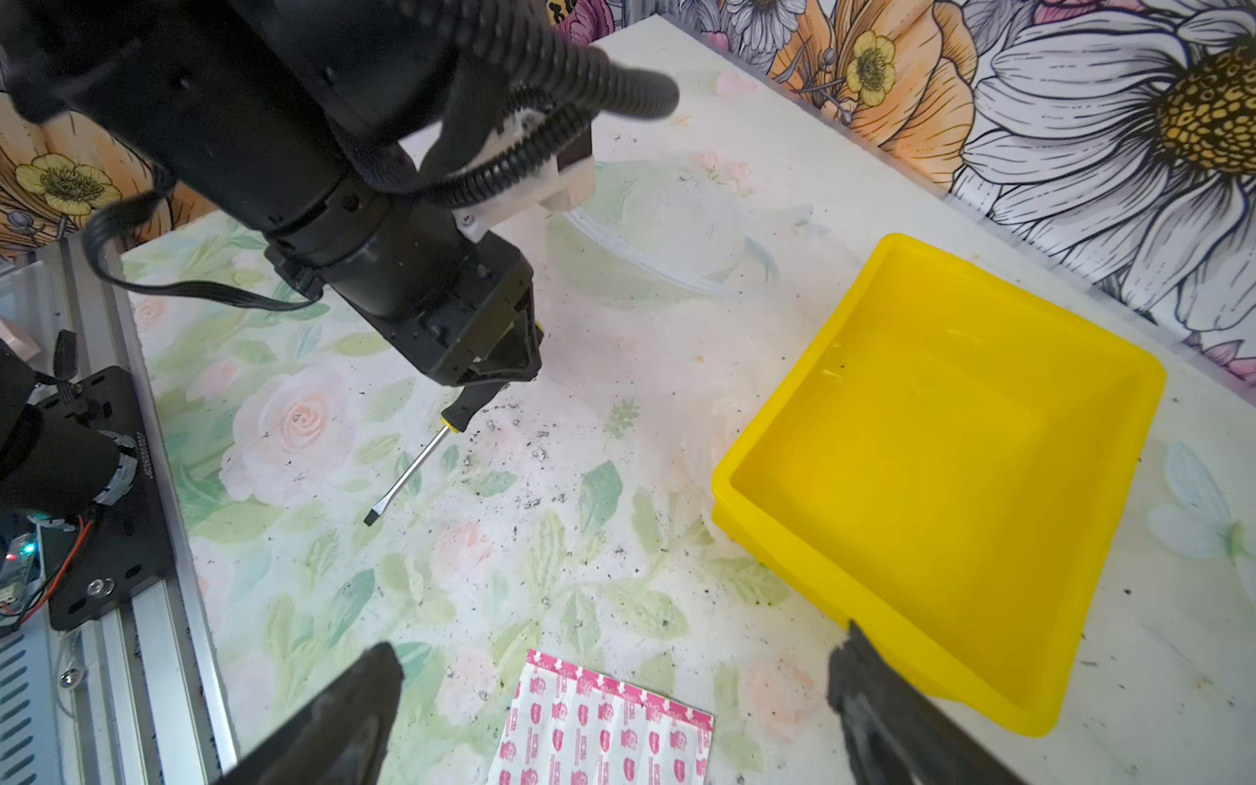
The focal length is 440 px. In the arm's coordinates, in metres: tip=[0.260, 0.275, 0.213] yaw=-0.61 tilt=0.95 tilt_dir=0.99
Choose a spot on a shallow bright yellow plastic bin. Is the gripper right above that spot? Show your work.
Shallow bright yellow plastic bin: pixel (922, 481)
Going straight down, the gripper lands at: (627, 660)
Gap right in the picture ≈ 0.213 m
Gap up in the picture ≈ 0.104 m
Picture right, in the arm's axes = (cos(yaw), sin(yaw)) = (cos(-0.61), sin(-0.61)) = (0.820, -0.573)
Picture up, in the arm's axes = (-sin(yaw), cos(yaw)) = (0.573, 0.820)
Move = gap right × picture right + gap up × picture up = 0.213 × (0.820, -0.573) + 0.104 × (0.573, 0.820) = (0.234, -0.037) m
Goal = tip + move = (0.260, 0.275) + (0.234, -0.037) = (0.494, 0.238) m
Length of the move = √(0.234² + (-0.037)²) = 0.237 m
Lined up (within 0.02 m)? 0.237 ≥ 0.02, so no
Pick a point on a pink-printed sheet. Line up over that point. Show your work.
Pink-printed sheet: pixel (591, 731)
Going straight down, the gripper lands at: (627, 660)
Gap right in the picture ≈ -0.022 m
Gap up in the picture ≈ -0.035 m
Picture right, in the arm's axes = (cos(yaw), sin(yaw)) = (cos(-0.61), sin(-0.61)) = (0.820, -0.573)
Picture up, in the arm's axes = (-sin(yaw), cos(yaw)) = (0.573, 0.820)
Move = gap right × picture right + gap up × picture up = -0.022 × (0.820, -0.573) + (-0.035) × (0.573, 0.820) = (-0.038, -0.016) m
Goal = tip + move = (0.260, 0.275) + (-0.038, -0.016) = (0.222, 0.259) m
Length of the move = √((-0.038)² + (-0.016)²) = 0.041 m
Lined up before moving (within 0.02 m)? 0.041 ≥ 0.02, so no
